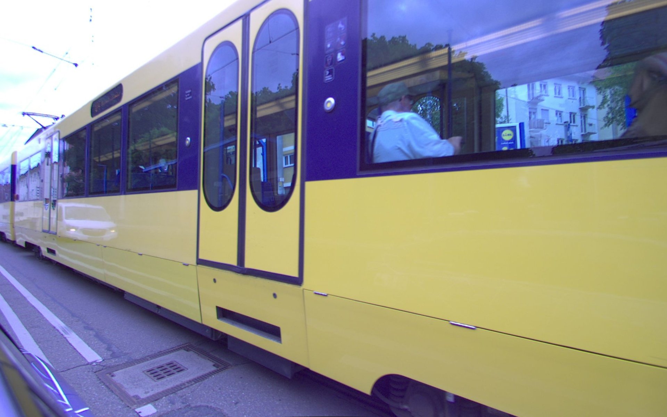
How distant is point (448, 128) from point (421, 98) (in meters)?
0.21

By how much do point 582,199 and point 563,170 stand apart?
13cm

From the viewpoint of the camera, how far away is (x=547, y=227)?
56.2 inches

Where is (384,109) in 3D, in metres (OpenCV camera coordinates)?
(0.34, -0.57, 2.09)

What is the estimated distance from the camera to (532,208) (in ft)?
4.70

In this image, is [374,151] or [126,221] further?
[126,221]

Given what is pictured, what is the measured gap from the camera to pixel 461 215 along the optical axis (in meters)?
1.67

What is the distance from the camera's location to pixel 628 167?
1273mm

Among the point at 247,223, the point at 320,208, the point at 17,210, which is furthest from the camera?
the point at 17,210

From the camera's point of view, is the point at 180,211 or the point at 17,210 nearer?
the point at 180,211

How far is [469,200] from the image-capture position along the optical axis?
1642mm

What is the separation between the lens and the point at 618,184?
50.3 inches

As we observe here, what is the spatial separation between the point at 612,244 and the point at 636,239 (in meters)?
0.07

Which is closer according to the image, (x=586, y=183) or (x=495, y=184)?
(x=586, y=183)

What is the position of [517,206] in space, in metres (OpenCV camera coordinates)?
(0.81, 0.00, 1.49)

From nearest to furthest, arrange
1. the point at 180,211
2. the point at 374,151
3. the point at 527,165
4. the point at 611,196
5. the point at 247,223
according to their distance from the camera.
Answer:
the point at 611,196 → the point at 527,165 → the point at 374,151 → the point at 247,223 → the point at 180,211

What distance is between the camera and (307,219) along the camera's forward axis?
2.10 m

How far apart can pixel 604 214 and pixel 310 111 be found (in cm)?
153

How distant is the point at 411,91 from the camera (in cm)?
177

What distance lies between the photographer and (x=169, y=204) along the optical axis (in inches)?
144

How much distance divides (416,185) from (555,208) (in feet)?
1.91

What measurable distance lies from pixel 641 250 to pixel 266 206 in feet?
6.93

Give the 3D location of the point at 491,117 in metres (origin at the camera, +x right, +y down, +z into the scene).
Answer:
(0.74, -0.39, 1.58)
